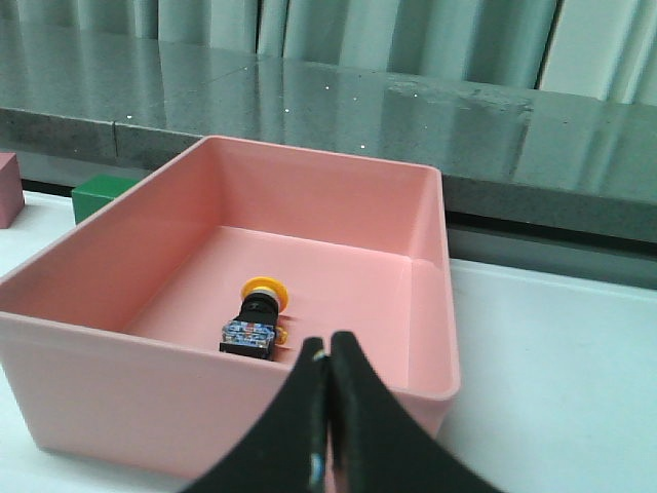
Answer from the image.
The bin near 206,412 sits 9.8 in from the camera.
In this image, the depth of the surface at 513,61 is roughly 41.8 in.
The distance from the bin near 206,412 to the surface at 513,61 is 40.7 in.
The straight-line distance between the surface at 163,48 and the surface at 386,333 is 32.4 in.
